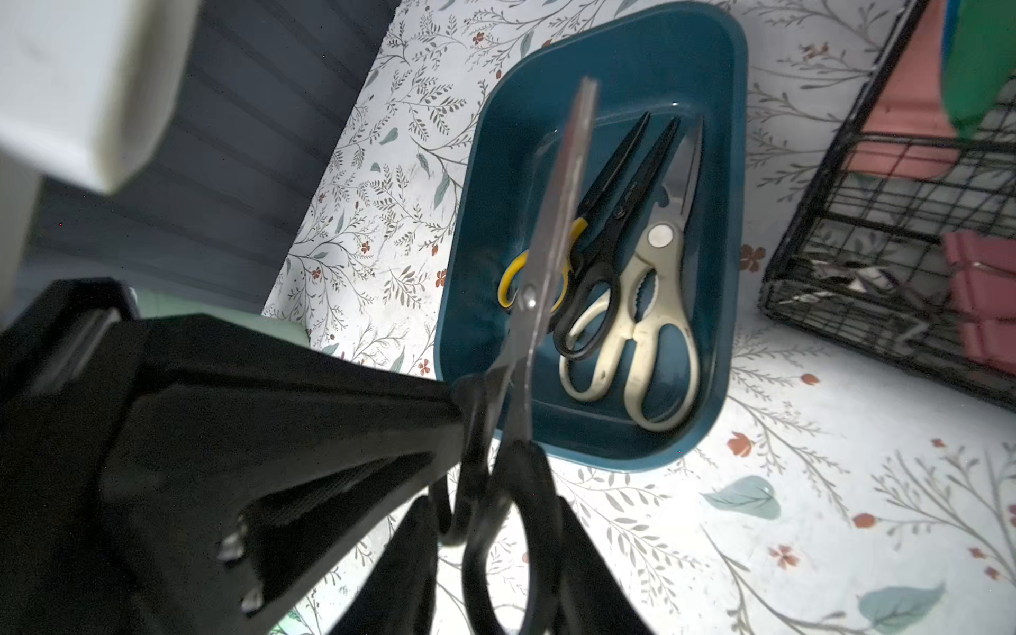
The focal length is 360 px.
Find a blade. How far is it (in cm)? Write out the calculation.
Pixel: (679, 181)
Opposite edges: (668, 219), (697, 117)
Apparent size = √((697 − 668)² + (219 − 117)²) = 106 px
Real size ≈ 6.7 cm
Distance = focal length × real size ÷ apparent size = 360 × 6.7 ÷ 106 = 22.8 cm
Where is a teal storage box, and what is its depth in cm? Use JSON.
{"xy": [668, 58], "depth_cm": 21.5}
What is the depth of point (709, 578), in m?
0.187
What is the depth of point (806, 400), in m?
0.183
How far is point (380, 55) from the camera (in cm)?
48.5
